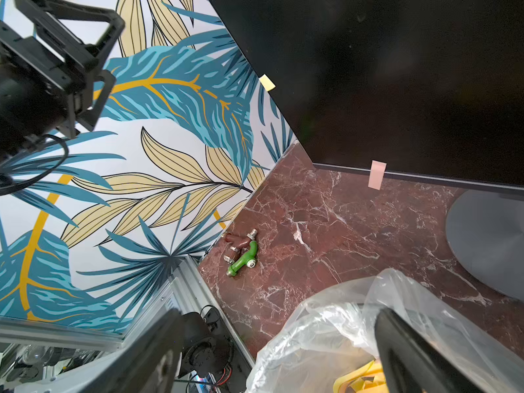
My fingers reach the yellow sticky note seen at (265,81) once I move one inch to the left, three inches up and ten inches forward.
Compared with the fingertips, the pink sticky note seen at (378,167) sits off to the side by six inches to the right.
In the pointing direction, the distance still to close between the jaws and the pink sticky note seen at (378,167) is ten inches.
